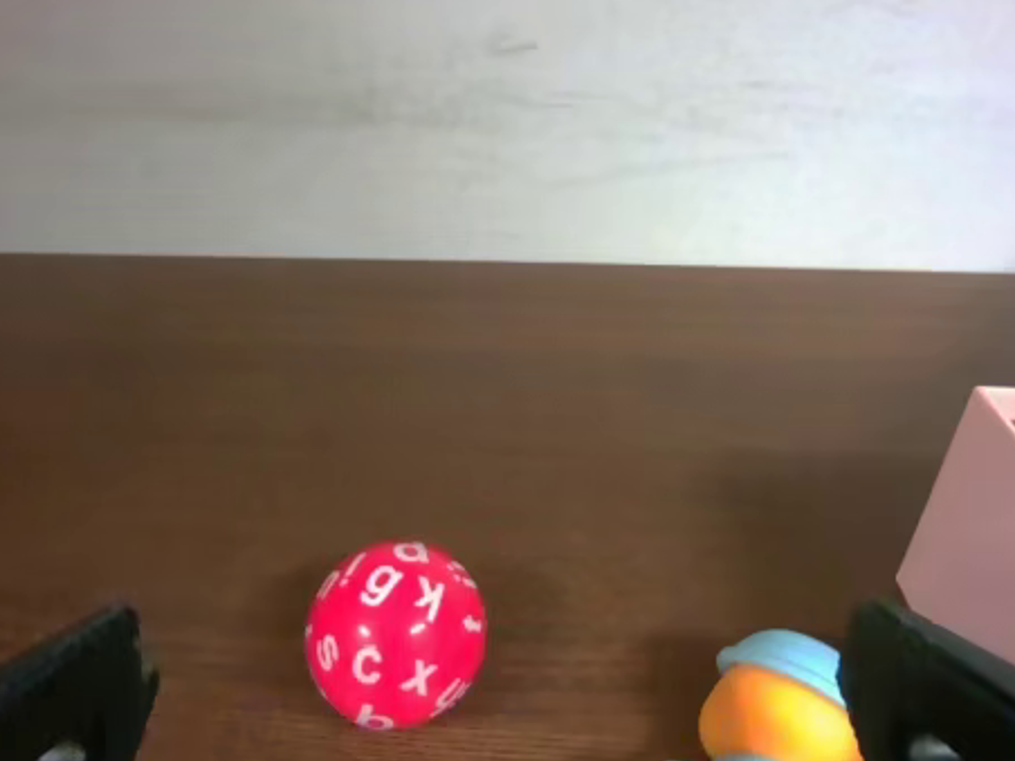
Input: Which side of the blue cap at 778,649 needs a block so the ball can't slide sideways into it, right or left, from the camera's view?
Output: Left.
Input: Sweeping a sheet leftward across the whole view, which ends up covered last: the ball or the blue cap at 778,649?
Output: The ball.
